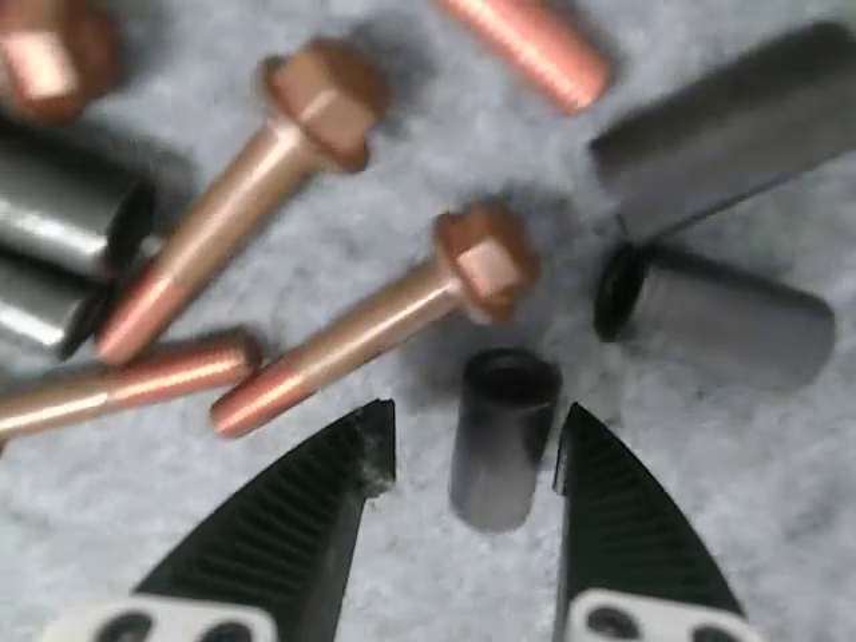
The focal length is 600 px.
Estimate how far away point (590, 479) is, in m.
0.101
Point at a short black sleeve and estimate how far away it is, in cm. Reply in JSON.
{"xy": [502, 435], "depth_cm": 11.2}
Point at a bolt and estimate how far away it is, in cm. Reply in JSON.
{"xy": [401, 314], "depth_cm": 10.4}
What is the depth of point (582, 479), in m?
0.101
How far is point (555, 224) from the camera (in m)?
0.106
